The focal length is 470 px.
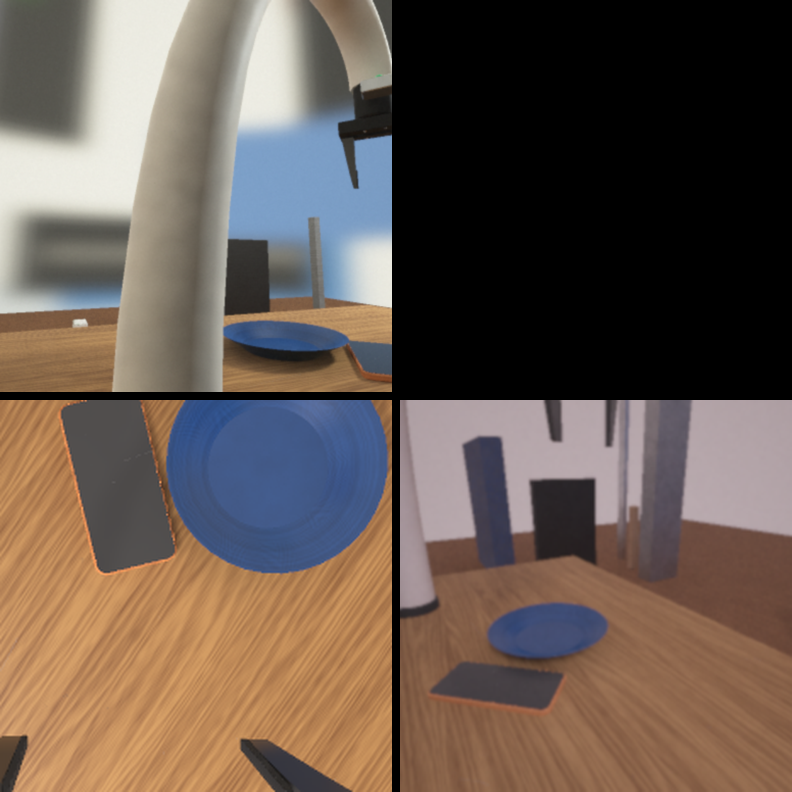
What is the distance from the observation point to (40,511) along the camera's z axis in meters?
0.406

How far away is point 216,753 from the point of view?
1.501ft

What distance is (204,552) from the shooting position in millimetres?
445

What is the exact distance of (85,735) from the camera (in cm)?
42.6

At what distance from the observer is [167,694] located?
1.454 feet

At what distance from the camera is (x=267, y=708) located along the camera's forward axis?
46.7 cm

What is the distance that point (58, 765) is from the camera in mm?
422
